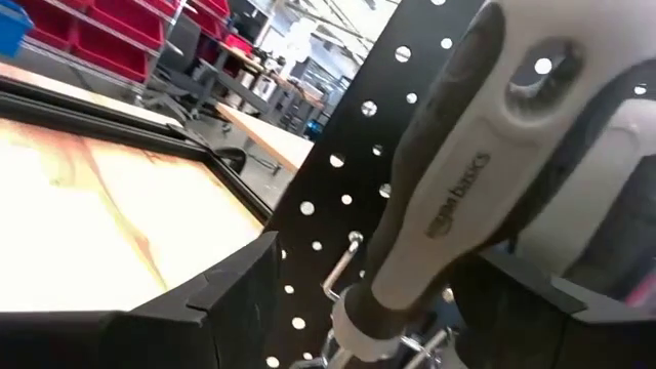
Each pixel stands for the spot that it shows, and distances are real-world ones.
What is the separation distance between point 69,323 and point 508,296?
76 millimetres

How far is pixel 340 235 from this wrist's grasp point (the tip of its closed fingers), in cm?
3.8

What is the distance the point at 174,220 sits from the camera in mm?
337

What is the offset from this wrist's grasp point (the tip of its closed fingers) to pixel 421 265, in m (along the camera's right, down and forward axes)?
(0.012, 0.001, -0.030)

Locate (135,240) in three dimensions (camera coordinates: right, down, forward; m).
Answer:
(-0.164, 0.046, 0.278)

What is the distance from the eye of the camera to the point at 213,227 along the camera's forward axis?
370mm

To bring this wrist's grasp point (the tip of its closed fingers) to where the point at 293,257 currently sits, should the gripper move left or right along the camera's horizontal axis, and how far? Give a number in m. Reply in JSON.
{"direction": "left", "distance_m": 0.027}

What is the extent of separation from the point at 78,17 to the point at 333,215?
333.8cm

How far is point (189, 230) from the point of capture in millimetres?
337

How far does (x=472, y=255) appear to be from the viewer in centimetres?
7.5

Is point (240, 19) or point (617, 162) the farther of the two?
point (240, 19)

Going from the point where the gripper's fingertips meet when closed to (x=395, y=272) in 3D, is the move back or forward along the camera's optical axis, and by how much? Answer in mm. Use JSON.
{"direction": "back", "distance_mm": 27}

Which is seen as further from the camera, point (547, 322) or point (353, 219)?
point (353, 219)

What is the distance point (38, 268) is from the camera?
0.204 meters

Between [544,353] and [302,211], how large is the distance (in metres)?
0.102

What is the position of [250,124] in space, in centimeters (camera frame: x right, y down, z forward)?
(-30.2, -23.6, 126.6)

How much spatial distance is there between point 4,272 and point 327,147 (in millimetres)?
206

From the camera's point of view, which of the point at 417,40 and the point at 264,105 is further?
the point at 264,105

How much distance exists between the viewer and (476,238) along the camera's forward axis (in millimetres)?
70

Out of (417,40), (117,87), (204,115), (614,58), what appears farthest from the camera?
(204,115)

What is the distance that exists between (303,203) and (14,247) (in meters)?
0.201

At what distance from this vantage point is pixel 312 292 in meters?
0.150

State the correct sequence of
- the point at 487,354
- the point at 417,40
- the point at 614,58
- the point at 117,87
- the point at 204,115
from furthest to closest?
the point at 204,115, the point at 117,87, the point at 417,40, the point at 487,354, the point at 614,58

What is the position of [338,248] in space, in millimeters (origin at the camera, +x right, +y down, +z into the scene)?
(4, 28, 147)

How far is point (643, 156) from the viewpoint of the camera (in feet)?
0.295

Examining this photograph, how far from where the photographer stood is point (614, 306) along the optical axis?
0.061m

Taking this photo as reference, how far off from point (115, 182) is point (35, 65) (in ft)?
10.142
